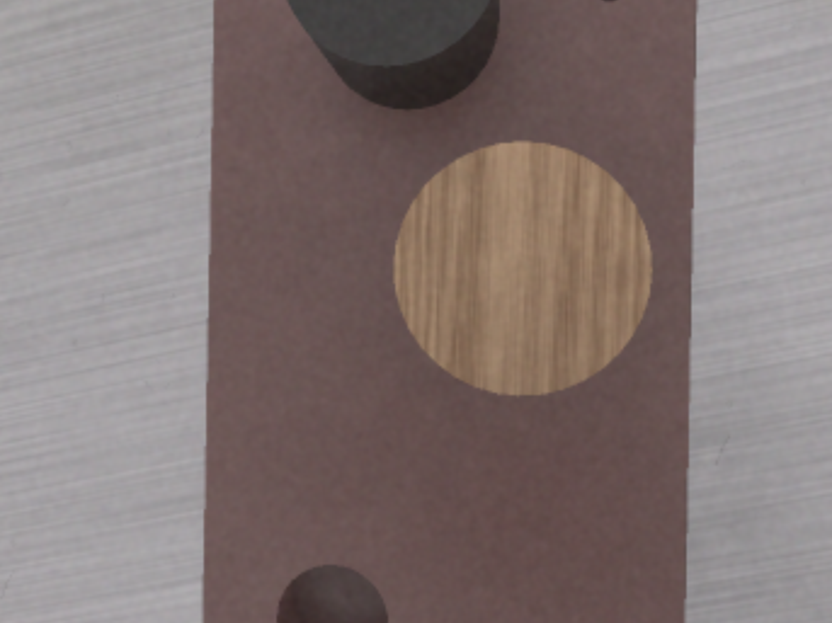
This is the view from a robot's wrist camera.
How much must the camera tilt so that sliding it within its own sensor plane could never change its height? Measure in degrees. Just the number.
4
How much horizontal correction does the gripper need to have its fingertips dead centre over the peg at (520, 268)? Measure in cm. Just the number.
4.1
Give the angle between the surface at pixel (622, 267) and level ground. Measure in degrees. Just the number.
0
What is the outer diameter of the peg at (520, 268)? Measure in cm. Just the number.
3.8
